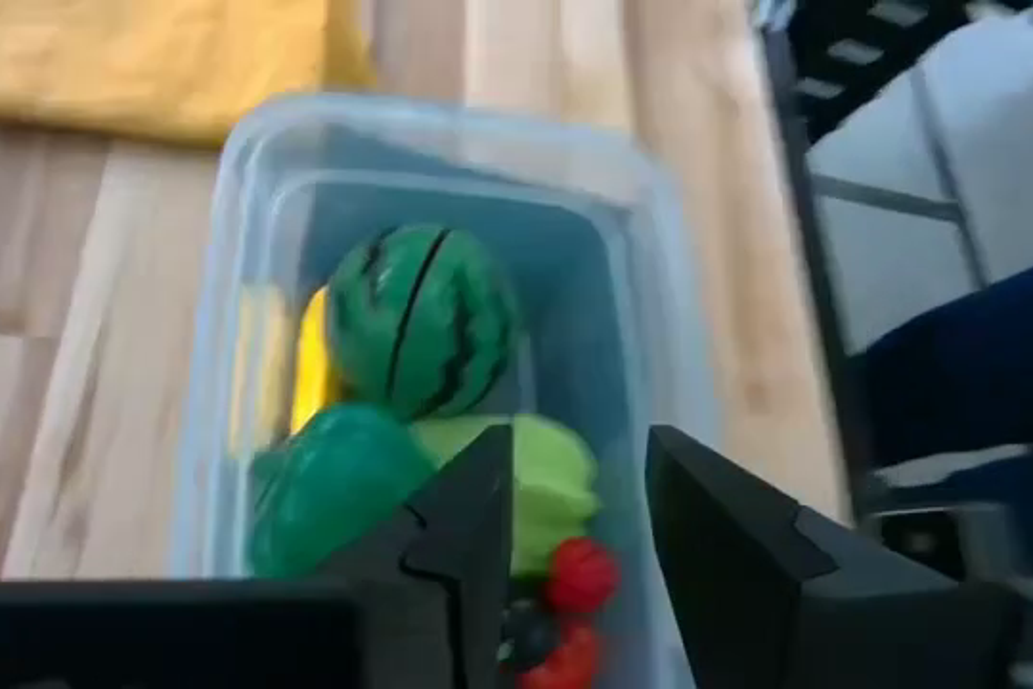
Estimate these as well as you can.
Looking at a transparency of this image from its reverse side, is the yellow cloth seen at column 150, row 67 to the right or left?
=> Right
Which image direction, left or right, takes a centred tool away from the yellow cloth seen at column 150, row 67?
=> Right
